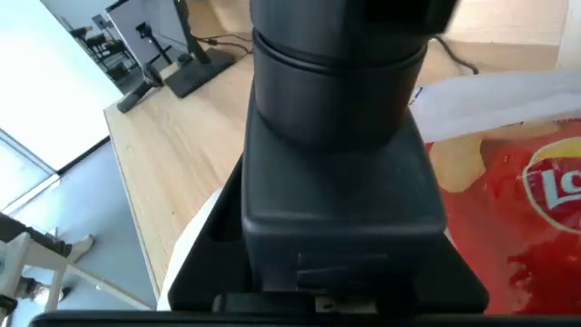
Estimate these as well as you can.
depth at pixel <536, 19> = 32.0cm
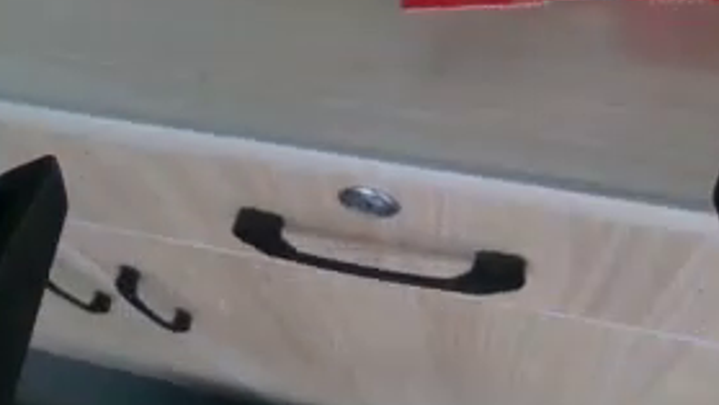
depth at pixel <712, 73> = 28.4cm
